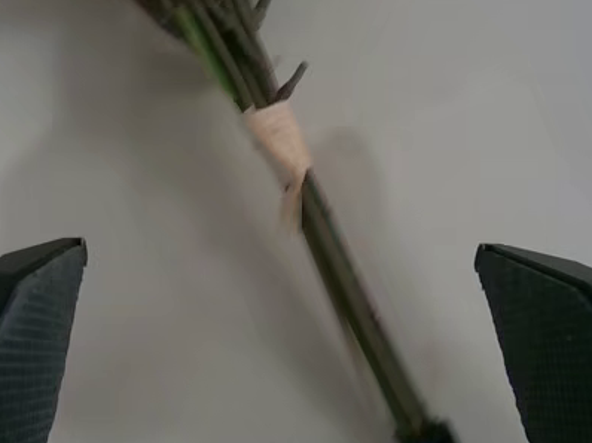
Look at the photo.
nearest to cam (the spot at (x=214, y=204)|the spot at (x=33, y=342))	the spot at (x=33, y=342)
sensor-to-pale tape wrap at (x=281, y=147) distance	152 mm
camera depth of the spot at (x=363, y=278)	168 mm
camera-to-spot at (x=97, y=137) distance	175 mm
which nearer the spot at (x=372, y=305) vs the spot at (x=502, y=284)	the spot at (x=502, y=284)
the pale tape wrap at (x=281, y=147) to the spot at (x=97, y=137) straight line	62 mm
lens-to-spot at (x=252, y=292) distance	165 mm
